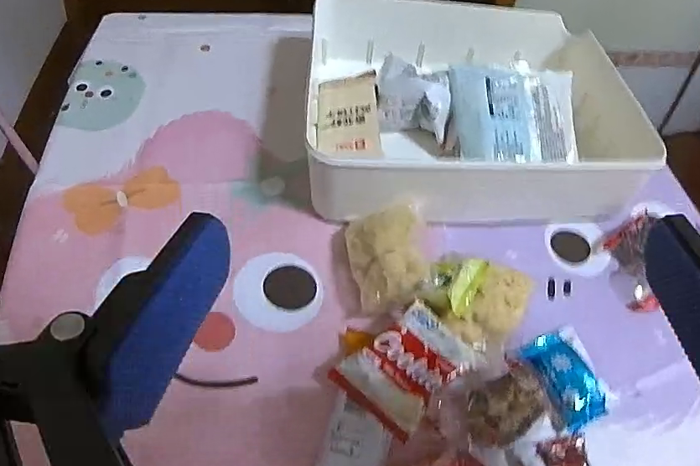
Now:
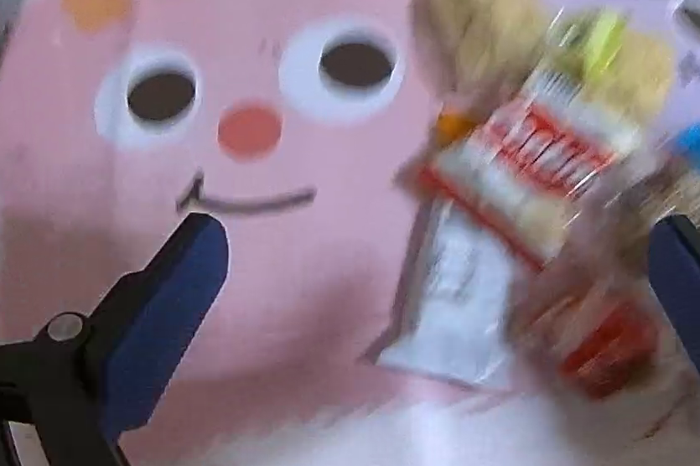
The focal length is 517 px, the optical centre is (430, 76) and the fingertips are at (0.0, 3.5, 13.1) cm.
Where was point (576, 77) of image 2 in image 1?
[440, 313]
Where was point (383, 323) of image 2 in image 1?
out of view
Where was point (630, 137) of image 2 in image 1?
[480, 354]
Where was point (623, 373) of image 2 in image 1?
out of view
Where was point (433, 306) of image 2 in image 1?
[336, 457]
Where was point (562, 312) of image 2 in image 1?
out of view
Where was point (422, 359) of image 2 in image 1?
out of view
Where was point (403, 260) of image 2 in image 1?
[319, 427]
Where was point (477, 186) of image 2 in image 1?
[366, 384]
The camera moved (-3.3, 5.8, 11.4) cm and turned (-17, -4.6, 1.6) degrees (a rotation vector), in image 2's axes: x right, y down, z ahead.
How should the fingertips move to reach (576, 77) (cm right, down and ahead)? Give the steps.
In image 1: (440, 313)
Lens distortion: large, but it mostly cancels out here
Without the rotation = (440, 313) rotated by (17, 4.6, -1.6) degrees = (483, 145)
Shift in x = 483 - 576 = -93 px
Pixels from centre = 483 - 430 = 53 px
Depth = (focal length × move right - pixels from centre × move ahead) / shift = (517 × (-3.3) - 53 × 11.4) / (-93) = (-1706.1 - 604.2) / (-93) = -2310.3 / (-93) = 24.8 cm
Right of the camera ≈ 7.2 cm
Down from the camera ≈ 0.1 cm
Offset = (right, down, depth) - fingertips = (7.2, 0.1, 24.8) - (0.0, 3.5, 13.1) = (7.2, -3.4, 11.7) cm
Is that point where the fingertips would close? no
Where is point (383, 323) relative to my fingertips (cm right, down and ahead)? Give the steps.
In image 1: out of view, so can't triangulate
Depth by eye ≈ 20.6 cm
Right of the camera ≈ -2.0 cm
Down from the camera ≈ 10.8 cm
Offset = (right, down, depth) - fingertips = (-2.0, 10.8, 20.6) - (0.0, 3.5, 13.1) = (-2.0, 7.3, 7.5) cm
Is that point where the fingertips would close? no
